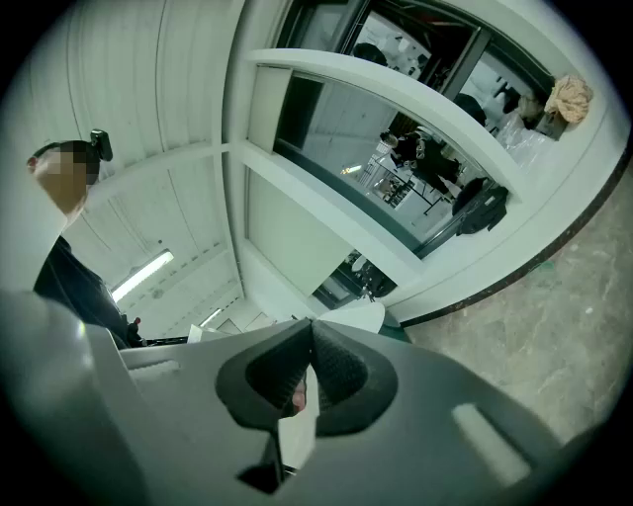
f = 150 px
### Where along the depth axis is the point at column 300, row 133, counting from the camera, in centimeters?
Around 133.4 centimeters

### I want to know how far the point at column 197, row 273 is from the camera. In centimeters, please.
Around 234.7 centimeters

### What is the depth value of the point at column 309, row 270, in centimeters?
Around 187.7 centimeters

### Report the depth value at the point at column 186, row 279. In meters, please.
Around 2.088 meters

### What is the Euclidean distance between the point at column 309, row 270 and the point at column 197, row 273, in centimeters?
Around 218.0 centimeters

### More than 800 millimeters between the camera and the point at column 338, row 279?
Yep

